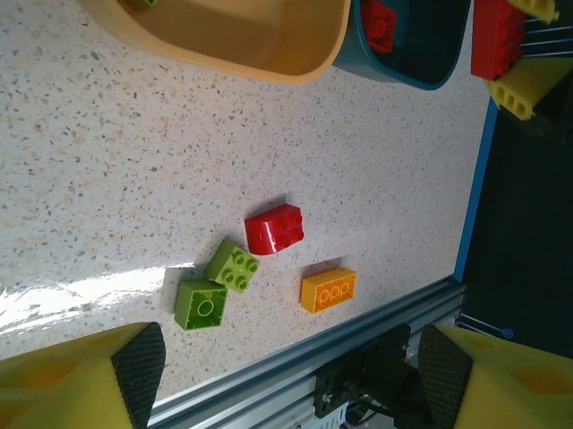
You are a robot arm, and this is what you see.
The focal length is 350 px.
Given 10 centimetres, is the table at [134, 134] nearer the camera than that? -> nope
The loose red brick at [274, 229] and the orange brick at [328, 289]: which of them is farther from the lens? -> orange brick
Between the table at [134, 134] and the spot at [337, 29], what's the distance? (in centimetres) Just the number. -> 15.1
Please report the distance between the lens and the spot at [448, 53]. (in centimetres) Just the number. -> 33.8
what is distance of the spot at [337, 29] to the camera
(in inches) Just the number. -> 9.1
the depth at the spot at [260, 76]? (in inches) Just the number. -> 7.8
